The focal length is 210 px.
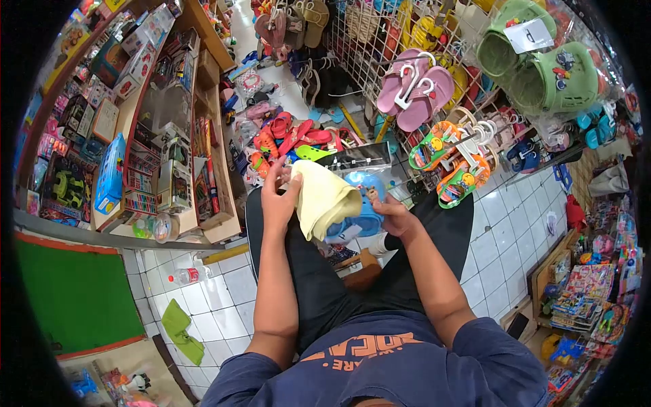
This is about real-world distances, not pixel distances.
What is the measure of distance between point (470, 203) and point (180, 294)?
1.611 meters

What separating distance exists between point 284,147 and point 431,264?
2.737 feet

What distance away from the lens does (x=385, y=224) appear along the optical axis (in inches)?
16.94

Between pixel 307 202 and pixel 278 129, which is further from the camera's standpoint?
pixel 278 129

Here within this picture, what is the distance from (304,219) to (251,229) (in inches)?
7.55

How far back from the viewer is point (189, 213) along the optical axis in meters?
0.559

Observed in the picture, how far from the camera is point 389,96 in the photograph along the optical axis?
0.482 meters

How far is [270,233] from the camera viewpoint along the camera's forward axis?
395mm

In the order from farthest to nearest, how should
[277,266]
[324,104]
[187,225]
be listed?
[324,104], [187,225], [277,266]

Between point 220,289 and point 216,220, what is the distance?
1.570 feet

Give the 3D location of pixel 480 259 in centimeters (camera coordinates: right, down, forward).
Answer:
(87.5, 35.5, 97.2)

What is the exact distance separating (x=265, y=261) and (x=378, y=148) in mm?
310

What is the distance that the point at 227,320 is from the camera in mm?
977

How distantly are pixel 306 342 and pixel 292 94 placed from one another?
132.4 cm

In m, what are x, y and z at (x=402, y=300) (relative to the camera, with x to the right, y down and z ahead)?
(0.160, 0.231, 0.420)

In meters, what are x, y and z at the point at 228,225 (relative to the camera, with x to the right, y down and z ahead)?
(-0.476, 0.115, 0.858)

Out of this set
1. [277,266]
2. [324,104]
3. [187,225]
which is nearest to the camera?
[277,266]

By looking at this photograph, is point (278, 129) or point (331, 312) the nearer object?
point (331, 312)

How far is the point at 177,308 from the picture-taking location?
0.900 metres

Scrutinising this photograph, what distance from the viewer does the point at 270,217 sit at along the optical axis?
395mm

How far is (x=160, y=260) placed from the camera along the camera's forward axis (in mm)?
1035

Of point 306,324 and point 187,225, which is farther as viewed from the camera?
point 187,225

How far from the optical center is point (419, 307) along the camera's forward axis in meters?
0.394
